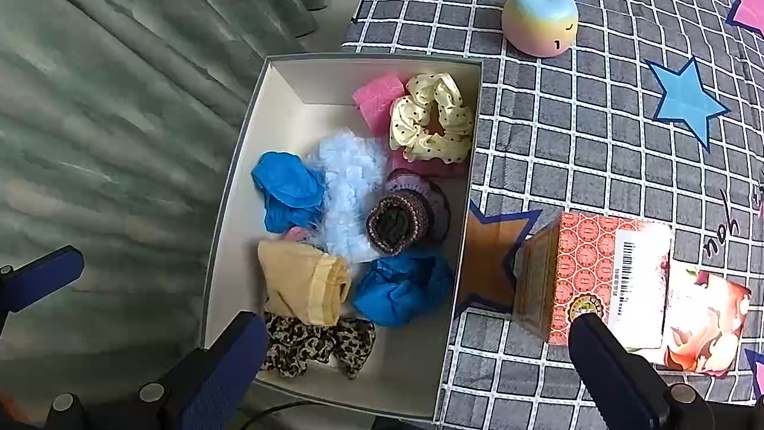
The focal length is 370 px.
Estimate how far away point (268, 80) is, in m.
0.316
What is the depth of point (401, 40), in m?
0.402
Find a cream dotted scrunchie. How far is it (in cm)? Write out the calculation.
Location: (450, 145)
Endpoints: (430, 158), (433, 74)
Size in the image = sqrt((433 - 430)**2 + (158 - 74)**2) = 84 px
Real size ~ 7.3 cm
Depth = focal length * real size / size in the image = 370 * 7.3 / 84 = 32.2 cm
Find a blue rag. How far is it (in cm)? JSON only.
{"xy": [292, 190], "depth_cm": 31.6}
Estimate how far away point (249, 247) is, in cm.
32.6
